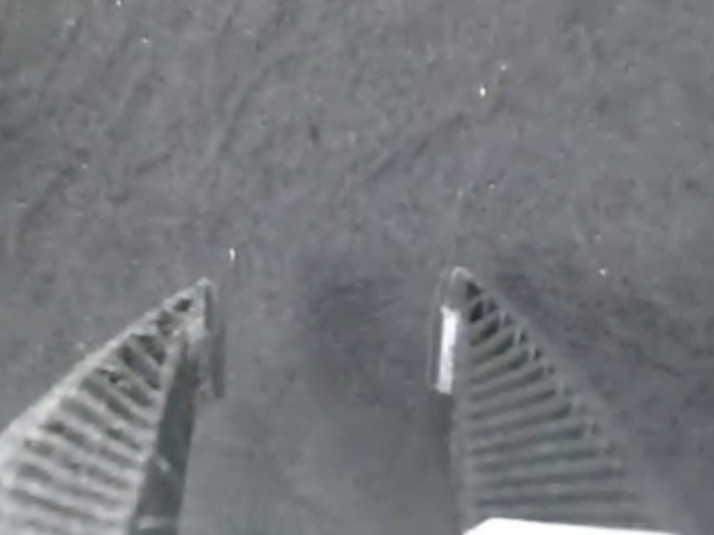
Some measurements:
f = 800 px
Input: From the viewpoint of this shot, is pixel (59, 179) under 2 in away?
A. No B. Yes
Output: A
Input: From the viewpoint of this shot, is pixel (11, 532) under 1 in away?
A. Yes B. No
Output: B
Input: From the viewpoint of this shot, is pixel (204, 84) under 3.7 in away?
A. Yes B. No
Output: B
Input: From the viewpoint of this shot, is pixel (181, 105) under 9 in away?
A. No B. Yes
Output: B
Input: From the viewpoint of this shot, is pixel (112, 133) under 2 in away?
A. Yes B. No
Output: B
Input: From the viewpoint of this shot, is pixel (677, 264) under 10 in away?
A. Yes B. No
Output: A
